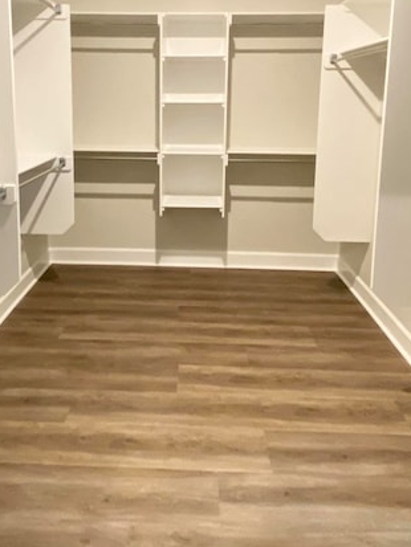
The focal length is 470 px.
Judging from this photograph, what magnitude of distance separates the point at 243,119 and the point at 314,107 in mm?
594

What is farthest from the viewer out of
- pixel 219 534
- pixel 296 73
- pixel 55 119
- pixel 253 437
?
pixel 296 73

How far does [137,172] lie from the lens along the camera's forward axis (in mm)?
3883

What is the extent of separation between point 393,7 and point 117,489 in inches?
91.4

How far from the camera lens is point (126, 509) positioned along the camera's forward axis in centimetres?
195

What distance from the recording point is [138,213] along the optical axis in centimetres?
401

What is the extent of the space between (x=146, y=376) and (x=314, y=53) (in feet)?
8.96

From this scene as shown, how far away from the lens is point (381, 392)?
2685mm

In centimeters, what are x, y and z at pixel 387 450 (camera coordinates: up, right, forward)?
(-71, 77, 231)

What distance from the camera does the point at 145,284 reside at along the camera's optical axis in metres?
3.81

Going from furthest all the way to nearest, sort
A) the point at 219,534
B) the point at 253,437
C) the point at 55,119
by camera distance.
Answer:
the point at 55,119, the point at 253,437, the point at 219,534

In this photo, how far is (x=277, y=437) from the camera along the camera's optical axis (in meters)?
2.34

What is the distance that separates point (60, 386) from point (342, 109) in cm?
245

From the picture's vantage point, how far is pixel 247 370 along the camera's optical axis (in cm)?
281

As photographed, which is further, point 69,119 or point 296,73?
point 296,73

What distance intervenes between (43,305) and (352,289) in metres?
2.34

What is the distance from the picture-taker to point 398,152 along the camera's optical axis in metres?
2.21

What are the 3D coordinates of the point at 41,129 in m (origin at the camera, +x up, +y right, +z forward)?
(0.97, -1.09, 2.91)

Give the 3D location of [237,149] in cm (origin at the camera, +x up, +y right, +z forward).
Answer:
(105, 27, 373)

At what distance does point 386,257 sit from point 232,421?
1.07m

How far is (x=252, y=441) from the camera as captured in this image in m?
2.31

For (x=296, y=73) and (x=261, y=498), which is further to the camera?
(x=296, y=73)

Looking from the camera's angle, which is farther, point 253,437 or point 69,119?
point 69,119
